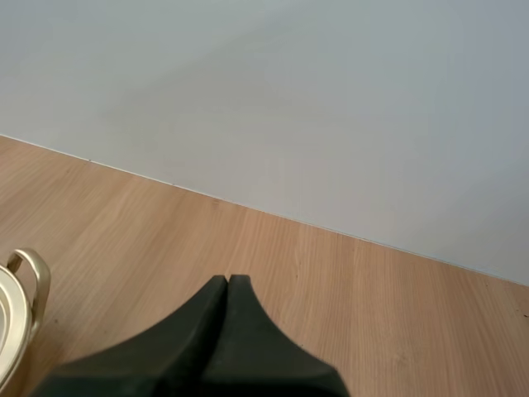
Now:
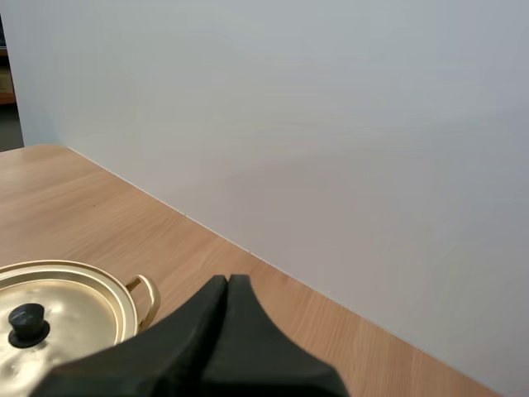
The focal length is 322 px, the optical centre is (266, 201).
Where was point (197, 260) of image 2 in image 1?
[113, 209]
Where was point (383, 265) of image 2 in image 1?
[310, 168]
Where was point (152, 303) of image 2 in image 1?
[38, 278]
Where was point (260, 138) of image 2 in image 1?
[135, 49]
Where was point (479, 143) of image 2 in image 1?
[384, 1]
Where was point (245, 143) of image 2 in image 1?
[121, 59]
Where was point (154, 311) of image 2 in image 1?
[45, 285]
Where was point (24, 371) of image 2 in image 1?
out of view
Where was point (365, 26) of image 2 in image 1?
out of view
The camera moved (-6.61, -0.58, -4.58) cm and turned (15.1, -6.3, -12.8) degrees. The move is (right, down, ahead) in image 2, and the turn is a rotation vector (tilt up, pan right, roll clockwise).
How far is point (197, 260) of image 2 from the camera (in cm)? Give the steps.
Same point in image 1: (113, 209)
Lens distortion: small
With the camera's turn undone = (113, 209) rotated by (-15.1, 6.3, 12.8) degrees = (143, 263)
Parallax in x = 143 − 197 = -54 px
Pixels from centre = 143 − 266 = -123 px
Depth = (focal length × move right − pixels from centre × move ahead) / parallax = (322 × (-6.61) − (-123) × (-4.58)) / (-54) = (-2128.42 − 563.34) / (-54) = -2691.76 / (-54) = 49.8 cm
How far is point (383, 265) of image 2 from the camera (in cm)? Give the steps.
Same point in image 1: (310, 168)
Lens distortion: small
With the camera's turn undone = (310, 168) rotated by (-15.1, 6.3, 12.8) degrees = (344, 268)
Parallax in x = 344 − 383 = -39 px
Pixels from centre = 344 − 266 = 78 px
Depth = (focal length × move right − pixels from centre × move ahead) / parallax = (322 × (-6.61) − 78 × (-4.58)) / (-39) = (-2128.42 − (-357.24)) / (-39) = -1771.18 / (-39) = 45.4 cm
